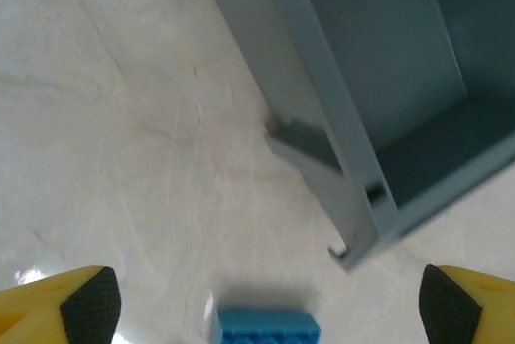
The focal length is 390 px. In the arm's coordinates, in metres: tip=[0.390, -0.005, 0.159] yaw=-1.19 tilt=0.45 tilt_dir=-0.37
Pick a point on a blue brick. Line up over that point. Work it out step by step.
Blue brick: at (265, 342)
Going straight down, the gripper lands at: (191, 170)
Offset right in the picture ≈ 0.038 m
Offset up in the picture ≈ -0.104 m
Picture right, in the arm's axes = (cos(yaw), sin(yaw)) = (cos(-1.19), sin(-1.19)) = (0.372, -0.928)
Picture up, in the arm's axes = (-sin(yaw), cos(yaw)) = (0.928, 0.372)
Move = offset right · picture right + offset up · picture up = 0.038 · (0.372, -0.928) + (-0.104) · (0.928, 0.372) = (-0.082, -0.074) m
Goal = tip + move = (0.390, -0.005) + (-0.082, -0.074) = (0.308, -0.079) m
Distance to move = √((-0.082)² + (-0.074)²) = 0.110 m
Lined up before moving (within 0.02 m)? 0.110 ≥ 0.02, so no
